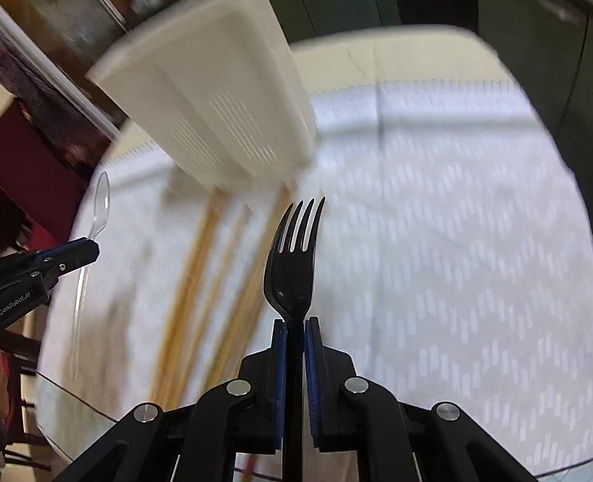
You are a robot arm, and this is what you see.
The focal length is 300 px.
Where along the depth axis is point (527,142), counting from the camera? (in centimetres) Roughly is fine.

19 cm

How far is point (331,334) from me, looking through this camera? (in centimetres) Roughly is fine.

18 cm

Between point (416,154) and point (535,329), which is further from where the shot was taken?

point (416,154)

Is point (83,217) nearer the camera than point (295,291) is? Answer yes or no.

no

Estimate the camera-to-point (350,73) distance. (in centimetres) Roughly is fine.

30 cm

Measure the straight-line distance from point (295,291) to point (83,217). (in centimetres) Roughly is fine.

41 cm

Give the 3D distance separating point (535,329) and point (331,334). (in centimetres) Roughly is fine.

14 cm

